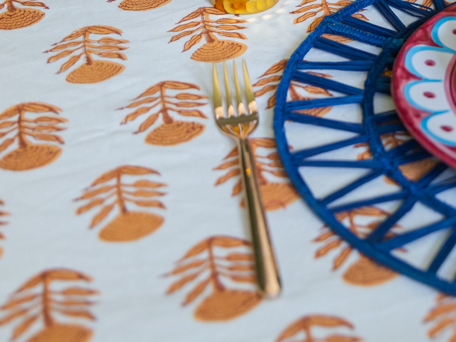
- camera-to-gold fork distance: 107.3 centimetres.
